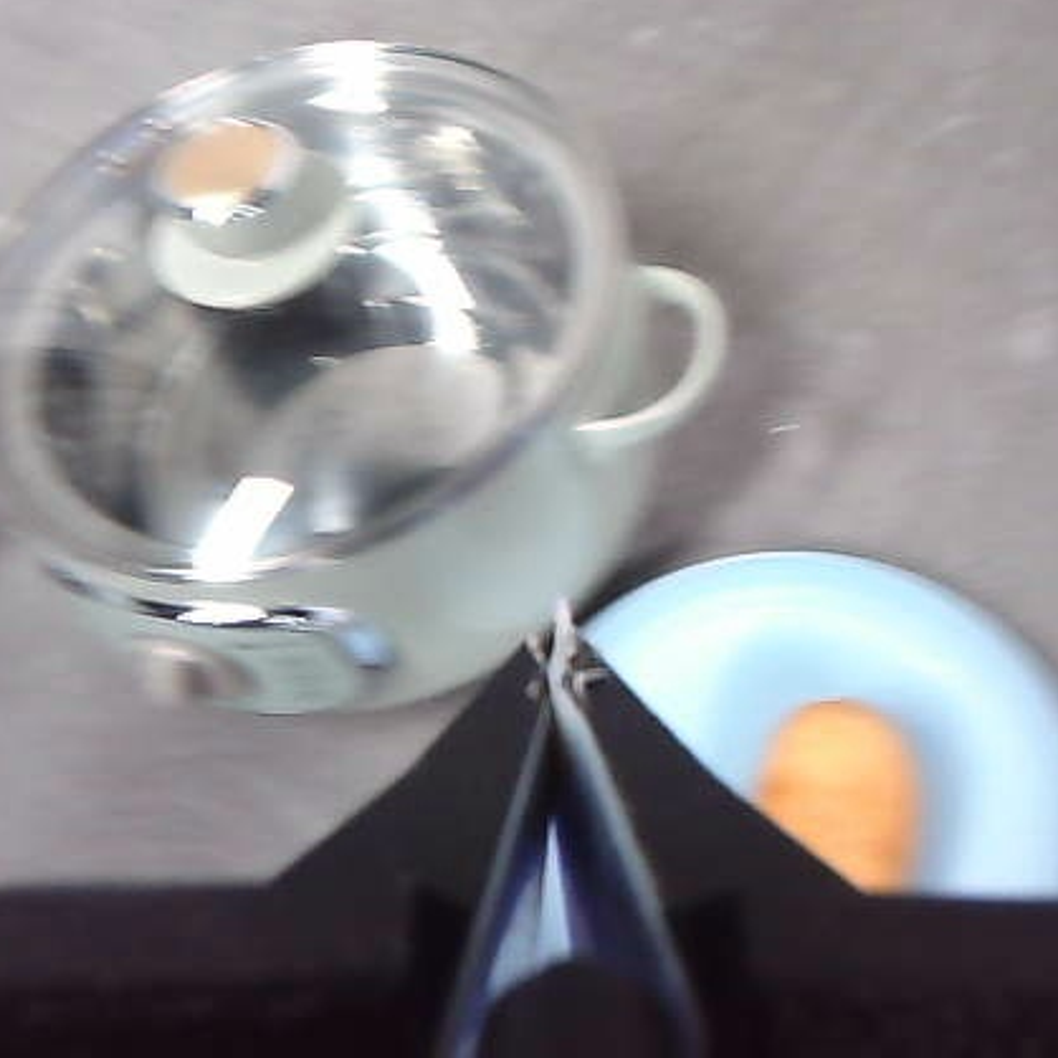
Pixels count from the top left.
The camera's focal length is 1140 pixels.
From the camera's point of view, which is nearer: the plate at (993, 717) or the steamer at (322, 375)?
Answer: The plate.
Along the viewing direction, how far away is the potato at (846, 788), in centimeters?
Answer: ~35.6 centimeters.
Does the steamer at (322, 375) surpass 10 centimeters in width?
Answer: Yes.
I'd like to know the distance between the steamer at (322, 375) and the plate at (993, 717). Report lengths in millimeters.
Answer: ~320 millimeters.
